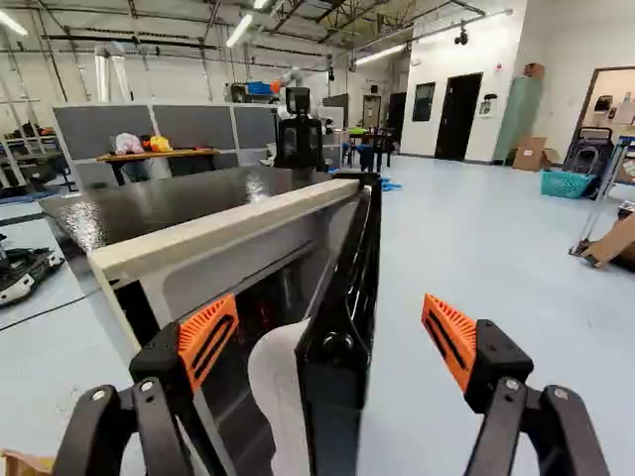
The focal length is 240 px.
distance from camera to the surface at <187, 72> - 567.5 cm
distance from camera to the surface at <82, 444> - 8.0 cm
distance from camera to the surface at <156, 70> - 537.8 cm
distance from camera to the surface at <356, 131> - 562.7 cm
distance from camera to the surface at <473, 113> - 558.2 cm
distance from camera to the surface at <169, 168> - 268.4 cm
